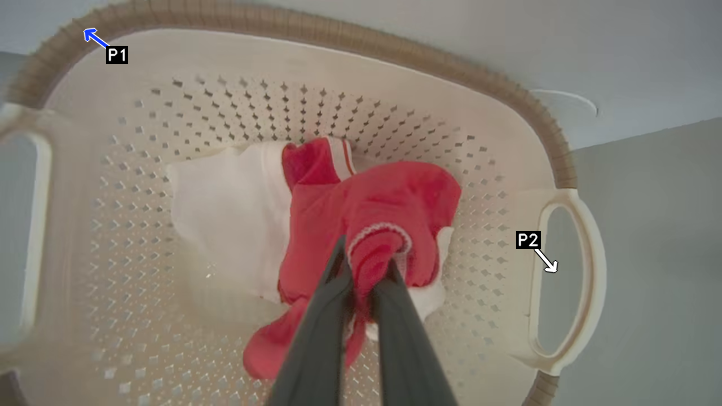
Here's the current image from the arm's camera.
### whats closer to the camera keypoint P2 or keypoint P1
Keypoint P1.

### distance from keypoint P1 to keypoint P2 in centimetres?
51.9cm.

